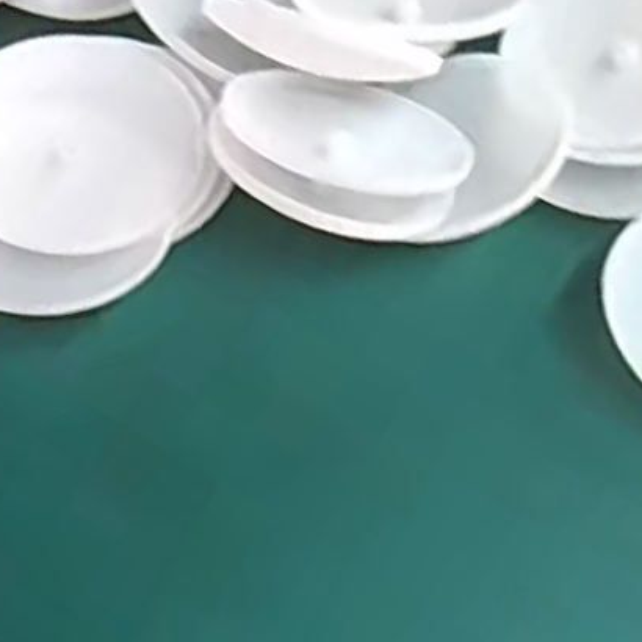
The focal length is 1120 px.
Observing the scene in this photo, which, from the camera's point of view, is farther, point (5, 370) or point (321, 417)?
point (321, 417)

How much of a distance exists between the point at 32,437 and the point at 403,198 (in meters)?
0.198

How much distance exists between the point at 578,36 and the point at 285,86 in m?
0.154

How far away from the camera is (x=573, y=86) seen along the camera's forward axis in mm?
548

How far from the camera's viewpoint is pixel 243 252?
1.703ft

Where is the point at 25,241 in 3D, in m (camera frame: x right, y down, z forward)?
(-0.124, -0.033, 0.462)

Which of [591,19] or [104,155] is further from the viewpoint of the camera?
[591,19]

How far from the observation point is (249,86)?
19.86 inches

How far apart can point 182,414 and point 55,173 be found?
12.8cm

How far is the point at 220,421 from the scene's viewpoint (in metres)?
0.533

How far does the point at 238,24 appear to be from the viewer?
51.3 centimetres

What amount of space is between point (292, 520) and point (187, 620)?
6.7 cm

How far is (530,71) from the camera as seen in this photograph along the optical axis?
0.551 metres

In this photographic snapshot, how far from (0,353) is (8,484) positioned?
6.0cm

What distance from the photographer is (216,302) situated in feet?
1.717

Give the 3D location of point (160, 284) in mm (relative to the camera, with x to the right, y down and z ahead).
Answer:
(-74, -17, 512)

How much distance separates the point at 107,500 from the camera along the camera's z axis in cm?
51.8

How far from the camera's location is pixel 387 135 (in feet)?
1.657

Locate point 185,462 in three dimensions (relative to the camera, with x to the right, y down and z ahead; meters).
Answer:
(-0.064, 0.067, 0.530)

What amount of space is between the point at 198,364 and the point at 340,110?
13.5 cm
